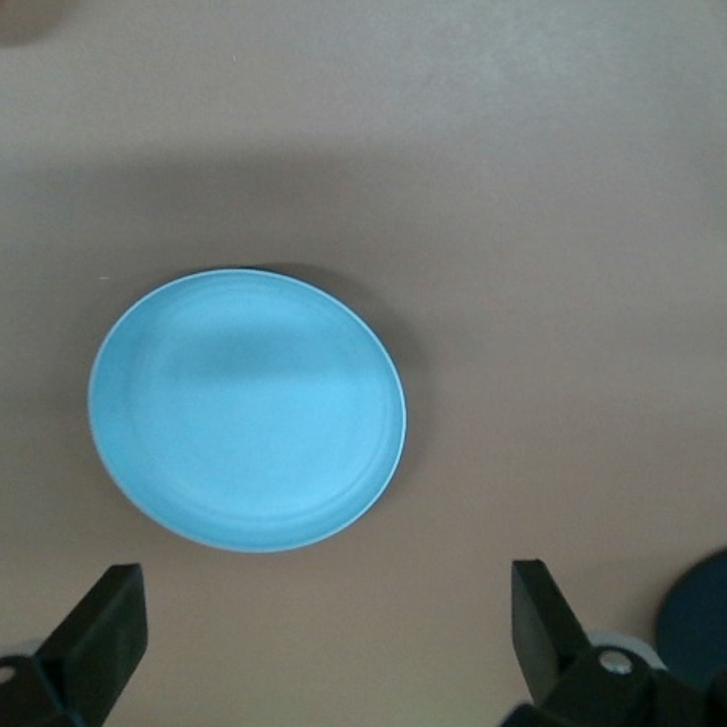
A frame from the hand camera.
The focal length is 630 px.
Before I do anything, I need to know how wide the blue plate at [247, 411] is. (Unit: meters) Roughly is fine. About 0.21 meters
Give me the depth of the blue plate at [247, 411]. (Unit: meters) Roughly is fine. About 0.41 meters
